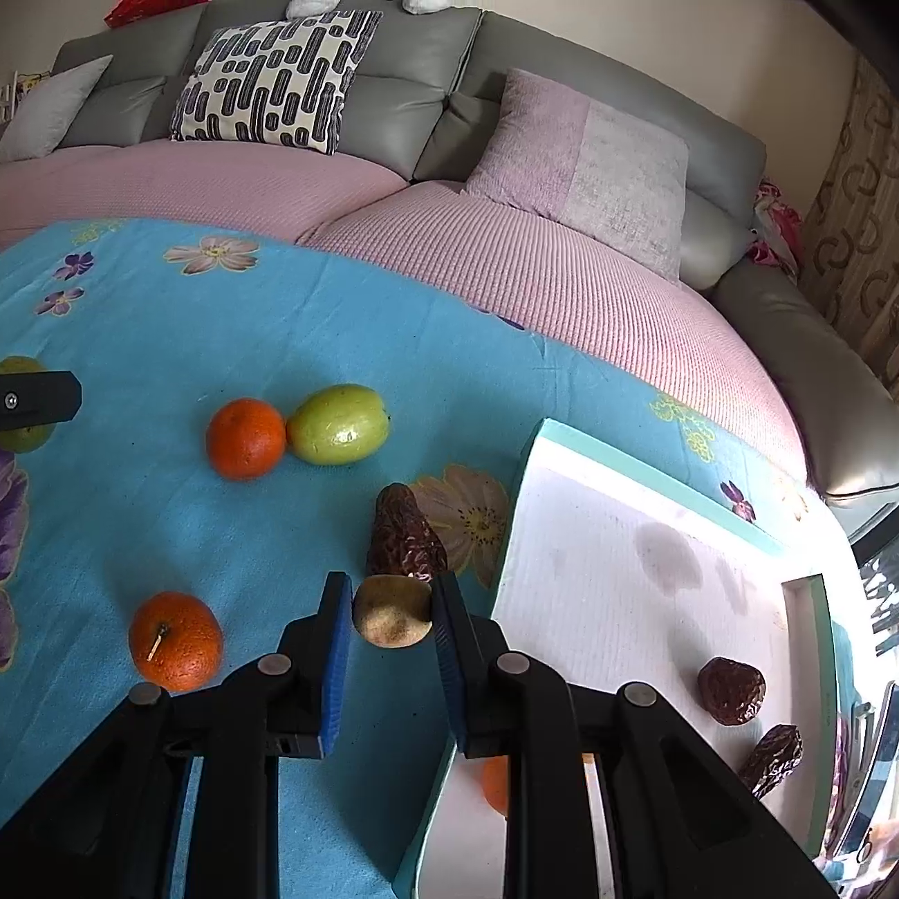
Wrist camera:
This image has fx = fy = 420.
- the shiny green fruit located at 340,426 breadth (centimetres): 4.8
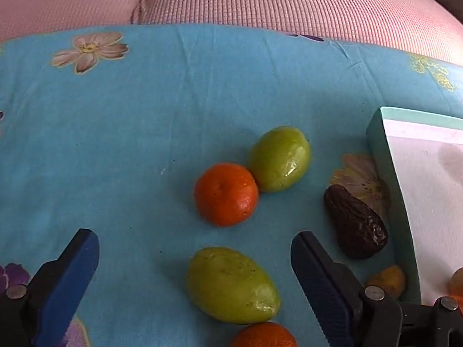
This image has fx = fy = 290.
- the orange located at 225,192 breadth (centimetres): 3.8
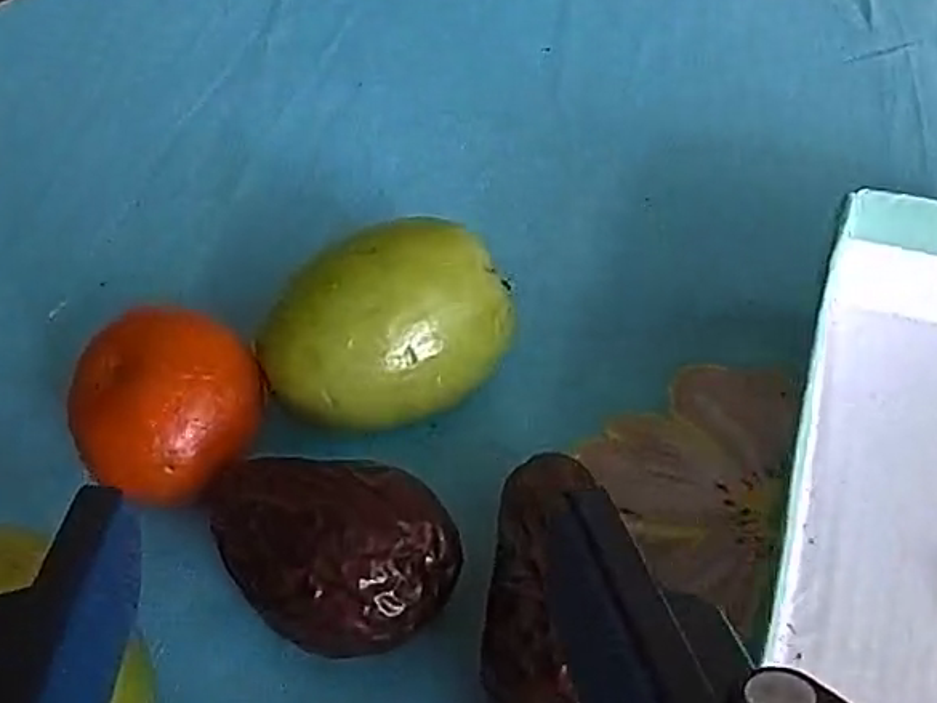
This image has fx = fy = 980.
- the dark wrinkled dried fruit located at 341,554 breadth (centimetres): 4.1
